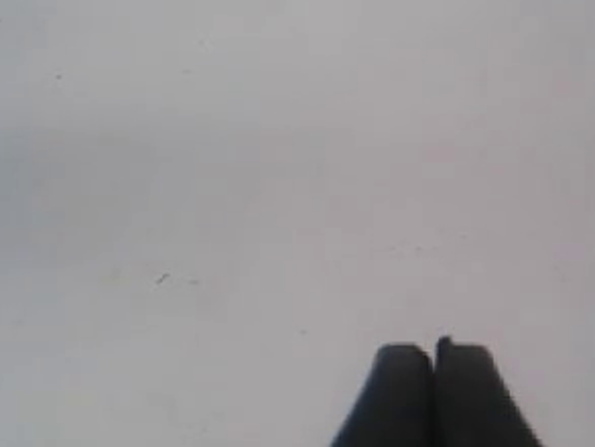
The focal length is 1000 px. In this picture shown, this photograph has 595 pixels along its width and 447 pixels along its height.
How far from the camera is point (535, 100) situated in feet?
1.294

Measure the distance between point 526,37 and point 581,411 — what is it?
0.669ft

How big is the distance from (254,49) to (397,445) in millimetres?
362

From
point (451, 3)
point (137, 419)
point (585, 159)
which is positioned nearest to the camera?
point (137, 419)

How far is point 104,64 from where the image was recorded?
44.0 cm

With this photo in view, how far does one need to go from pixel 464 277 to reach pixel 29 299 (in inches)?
5.44

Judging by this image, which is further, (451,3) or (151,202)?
(451,3)

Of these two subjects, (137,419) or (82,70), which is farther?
(82,70)

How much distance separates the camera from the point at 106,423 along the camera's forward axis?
0.964 feet

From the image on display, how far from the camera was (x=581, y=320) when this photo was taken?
0.305m

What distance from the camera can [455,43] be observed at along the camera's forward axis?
17.00 inches

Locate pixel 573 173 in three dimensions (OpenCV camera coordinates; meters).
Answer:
(0.101, -0.018, 0.358)

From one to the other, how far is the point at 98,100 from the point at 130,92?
13 mm

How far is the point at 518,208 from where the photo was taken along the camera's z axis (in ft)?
1.135

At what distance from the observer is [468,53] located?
42.4 centimetres

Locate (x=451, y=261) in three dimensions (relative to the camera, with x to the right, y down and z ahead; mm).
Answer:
(51, 13, 329)

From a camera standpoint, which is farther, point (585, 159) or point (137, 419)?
point (585, 159)

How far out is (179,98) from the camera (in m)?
0.415

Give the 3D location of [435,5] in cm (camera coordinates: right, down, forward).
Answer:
(6.4, -10.2, 45.8)

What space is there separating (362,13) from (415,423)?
38.1 centimetres

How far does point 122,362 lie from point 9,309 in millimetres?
46

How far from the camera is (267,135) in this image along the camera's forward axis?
0.391 meters

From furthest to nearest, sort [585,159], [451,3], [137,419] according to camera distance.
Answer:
[451,3] → [585,159] → [137,419]
